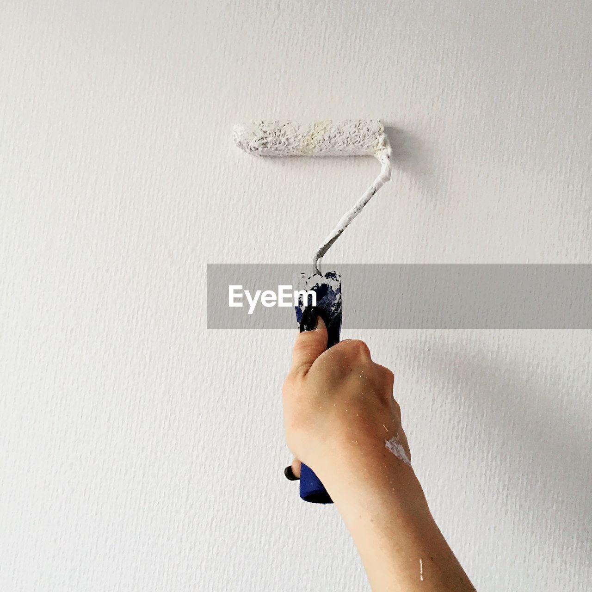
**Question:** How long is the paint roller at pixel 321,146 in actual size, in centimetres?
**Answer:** 24.5 centimetres.

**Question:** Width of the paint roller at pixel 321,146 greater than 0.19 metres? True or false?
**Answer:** False.

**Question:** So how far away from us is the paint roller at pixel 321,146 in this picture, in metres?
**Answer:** 0.497 metres.

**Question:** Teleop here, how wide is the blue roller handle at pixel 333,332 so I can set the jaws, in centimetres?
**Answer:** 2.7 centimetres.

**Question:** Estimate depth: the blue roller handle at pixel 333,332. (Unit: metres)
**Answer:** 0.462 metres.

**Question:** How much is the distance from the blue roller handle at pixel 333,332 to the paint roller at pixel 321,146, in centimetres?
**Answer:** 12.5 centimetres.

